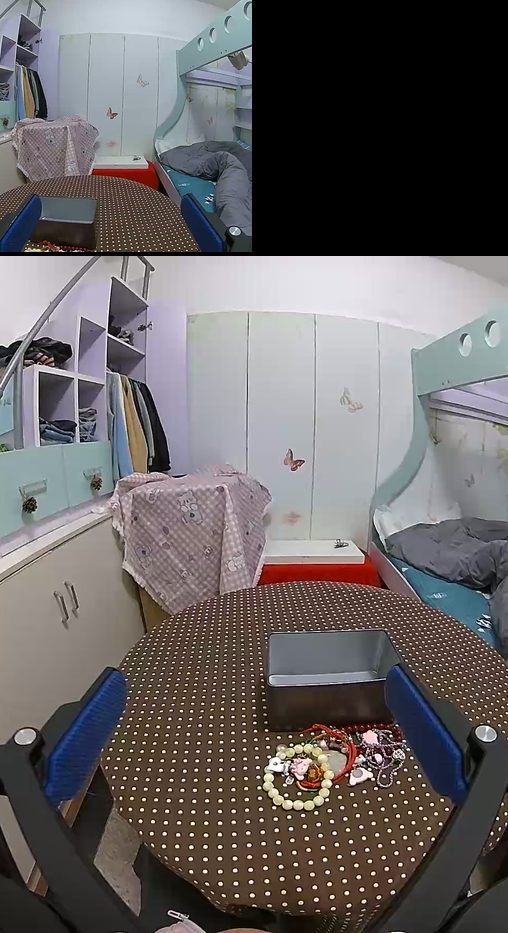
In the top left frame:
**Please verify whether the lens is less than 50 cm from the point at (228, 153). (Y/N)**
N

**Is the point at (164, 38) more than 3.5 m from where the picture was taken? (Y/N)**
N

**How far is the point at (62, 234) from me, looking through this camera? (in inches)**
10.1 in

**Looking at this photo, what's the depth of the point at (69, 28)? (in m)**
1.783 m

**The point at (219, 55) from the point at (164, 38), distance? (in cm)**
101.4 cm

